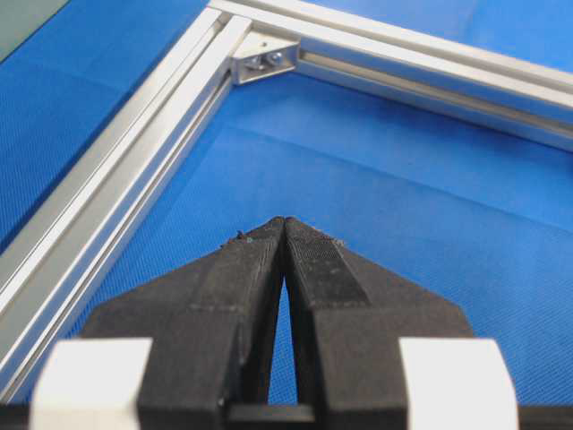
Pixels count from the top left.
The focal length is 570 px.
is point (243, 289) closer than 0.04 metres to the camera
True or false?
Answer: false
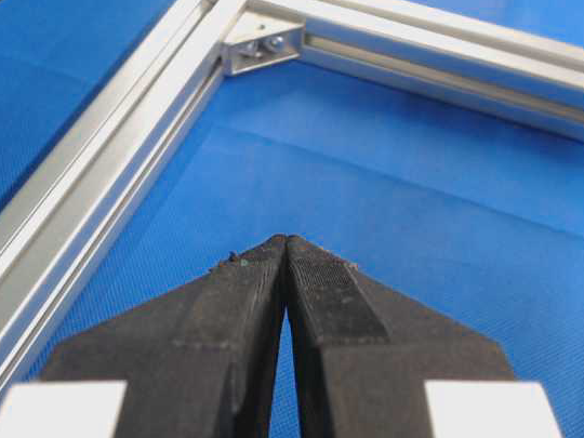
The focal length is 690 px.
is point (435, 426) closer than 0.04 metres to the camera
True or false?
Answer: false
